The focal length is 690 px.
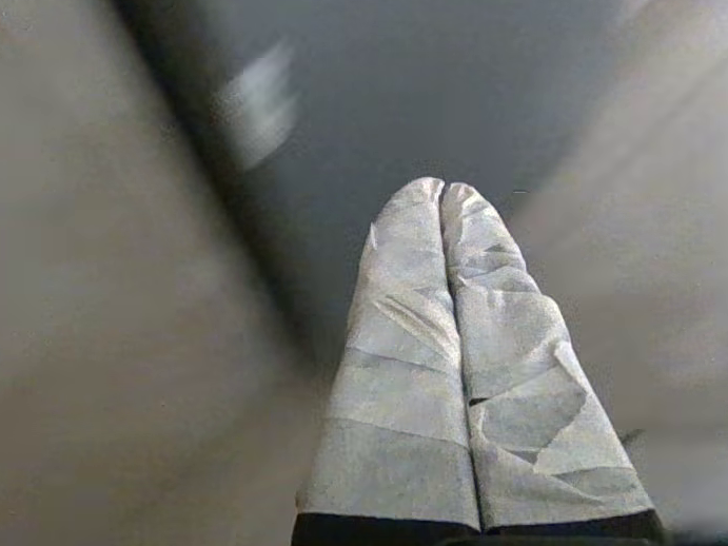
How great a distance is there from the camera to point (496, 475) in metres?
0.08

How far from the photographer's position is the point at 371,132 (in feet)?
2.17

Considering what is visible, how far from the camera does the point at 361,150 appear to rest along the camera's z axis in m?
0.67

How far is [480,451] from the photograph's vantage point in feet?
0.26
